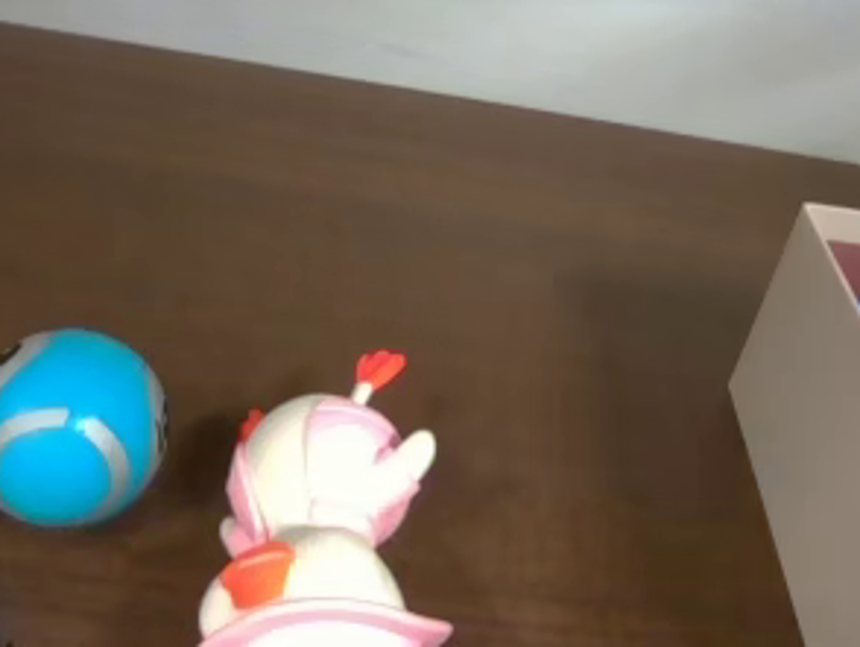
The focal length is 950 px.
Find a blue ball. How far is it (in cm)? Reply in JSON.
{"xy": [65, 399], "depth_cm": 26.6}
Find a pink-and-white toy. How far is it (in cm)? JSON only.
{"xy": [314, 645], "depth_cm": 22.8}
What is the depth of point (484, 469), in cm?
34.8
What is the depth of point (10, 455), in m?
0.262
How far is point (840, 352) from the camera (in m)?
0.312
